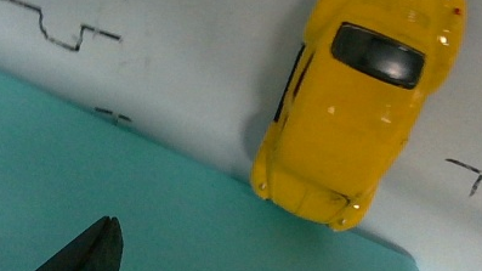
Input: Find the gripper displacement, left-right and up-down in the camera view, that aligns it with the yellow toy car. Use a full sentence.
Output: To center the yellow toy car on the tool axis, the gripper moves 0.8 inches right and 0.2 inches up.
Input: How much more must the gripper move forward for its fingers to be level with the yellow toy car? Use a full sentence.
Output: The gripper's remaining advance to be level with the yellow toy car is 1.9 inches.
